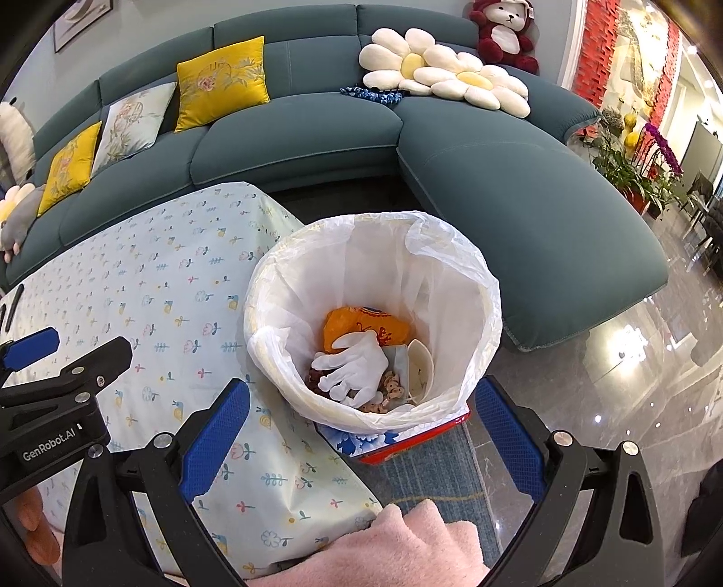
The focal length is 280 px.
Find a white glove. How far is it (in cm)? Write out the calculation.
Pixel: (360, 365)
Edges: (318, 386), (385, 355)
Span in pixels = √((385 − 318)² + (386 − 355)²) = 74 px
Actual span ≈ 10.6 cm
Depth = focal length × actual span ÷ span in pixels = 280 × 10.6 ÷ 74 = 40.1 cm
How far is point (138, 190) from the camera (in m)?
0.656
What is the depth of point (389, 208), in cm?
107.8
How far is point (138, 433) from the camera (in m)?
0.199
